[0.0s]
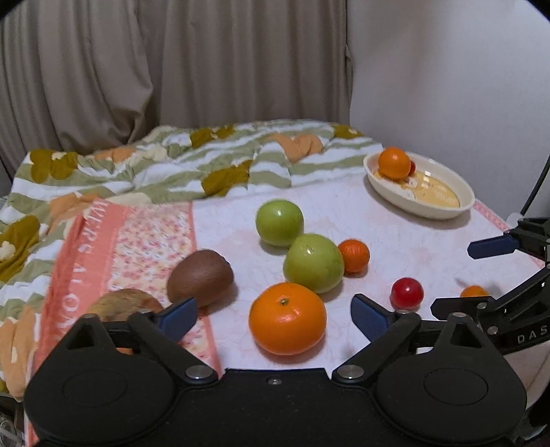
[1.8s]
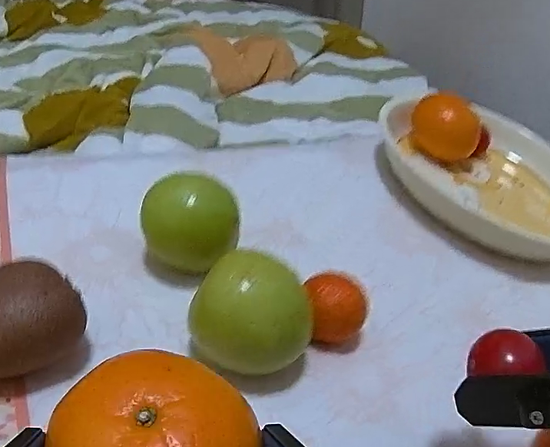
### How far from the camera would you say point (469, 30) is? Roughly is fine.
120 cm

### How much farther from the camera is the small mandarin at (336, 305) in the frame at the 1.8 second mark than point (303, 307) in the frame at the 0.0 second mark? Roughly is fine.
9 cm

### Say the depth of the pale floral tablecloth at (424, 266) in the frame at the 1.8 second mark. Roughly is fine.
36 cm

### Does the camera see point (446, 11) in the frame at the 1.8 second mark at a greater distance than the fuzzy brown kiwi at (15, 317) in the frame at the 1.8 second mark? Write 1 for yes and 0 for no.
1

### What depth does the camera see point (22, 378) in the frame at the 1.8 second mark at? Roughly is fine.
23 cm

